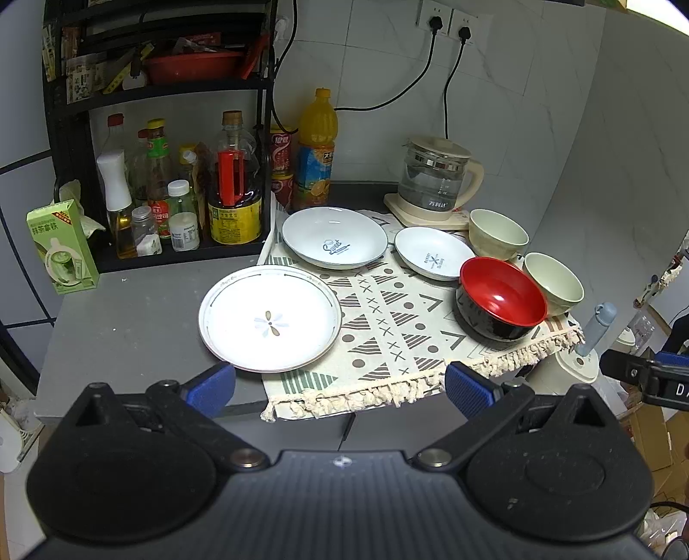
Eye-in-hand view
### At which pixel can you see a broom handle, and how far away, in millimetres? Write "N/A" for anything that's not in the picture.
N/A

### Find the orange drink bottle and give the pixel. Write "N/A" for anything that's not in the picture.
<317, 147>

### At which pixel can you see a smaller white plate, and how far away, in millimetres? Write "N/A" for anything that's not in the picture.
<433, 259>, 626 mm

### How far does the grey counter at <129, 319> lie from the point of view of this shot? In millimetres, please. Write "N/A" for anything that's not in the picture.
414

